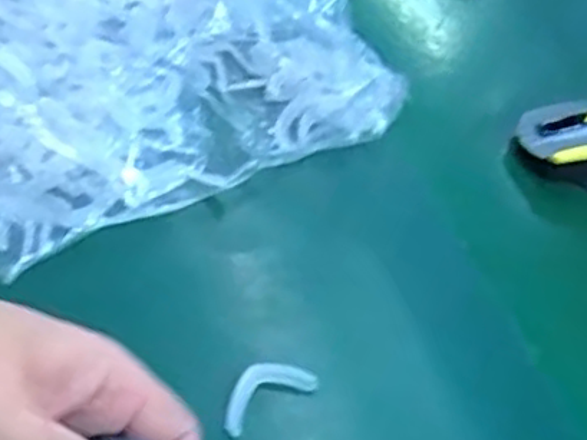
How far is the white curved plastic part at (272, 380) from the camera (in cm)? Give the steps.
Endpoints: (224, 429), (315, 375)
Physical size: about 4.9 cm
Size in pixels = sqrt((315 - 224)^2 + (429 - 375)^2) = 106 px
Focal length: about 840 px
Depth = focal length * physical size / size in pixels = 840 * 4.9 / 106 = 38.8 cm
